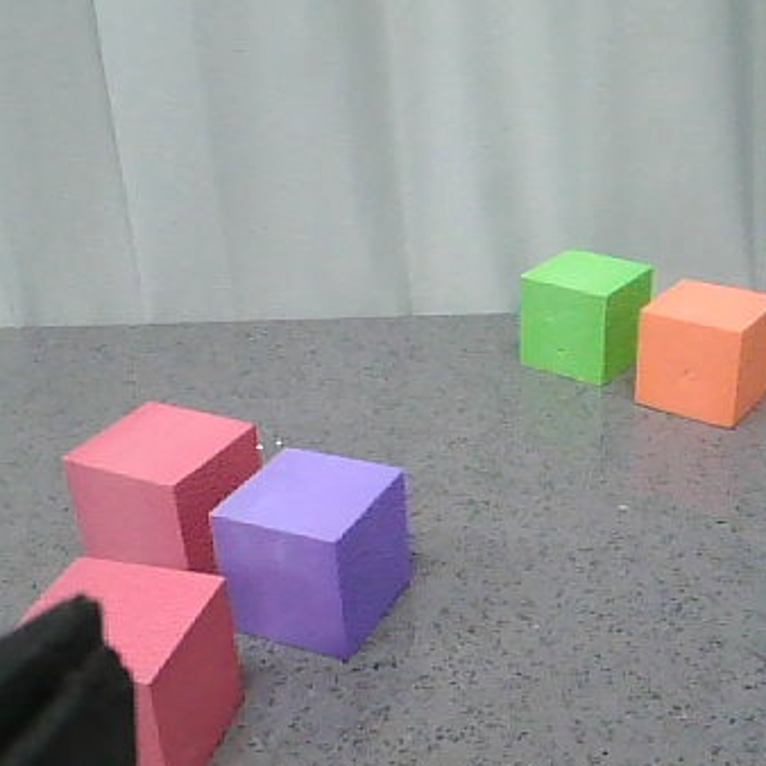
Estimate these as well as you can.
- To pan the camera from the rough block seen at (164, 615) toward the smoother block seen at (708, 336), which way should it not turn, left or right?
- Left.
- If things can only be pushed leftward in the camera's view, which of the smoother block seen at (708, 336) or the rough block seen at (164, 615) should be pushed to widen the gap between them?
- The rough block.
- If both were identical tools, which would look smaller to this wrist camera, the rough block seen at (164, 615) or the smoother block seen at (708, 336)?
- The smoother block.
